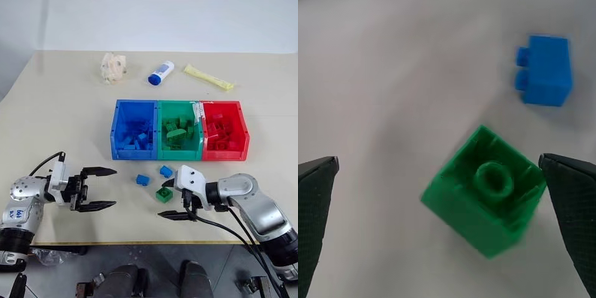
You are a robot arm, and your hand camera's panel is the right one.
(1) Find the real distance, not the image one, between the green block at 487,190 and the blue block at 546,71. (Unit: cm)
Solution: They're about 6.5 cm apart.
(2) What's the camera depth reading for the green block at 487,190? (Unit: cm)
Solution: Estimated at 10.6 cm.
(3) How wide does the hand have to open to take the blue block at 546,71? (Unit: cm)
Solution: Around 2.4 cm across.
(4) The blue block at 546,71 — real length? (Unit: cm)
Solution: About 3.4 cm.
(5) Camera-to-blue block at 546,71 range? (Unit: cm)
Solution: Around 13.4 cm.
